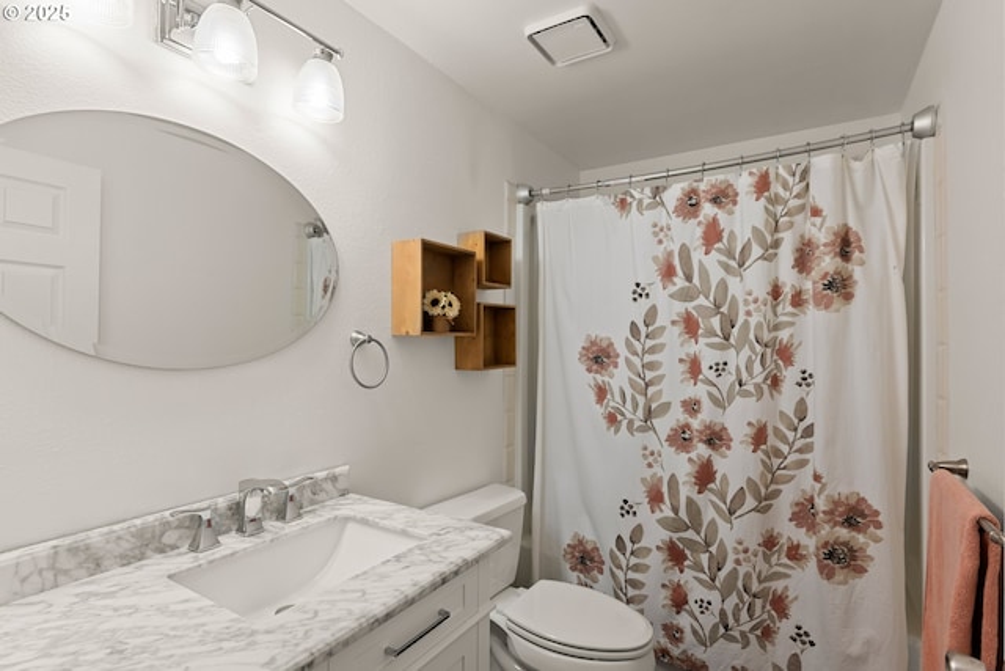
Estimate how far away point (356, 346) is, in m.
1.542
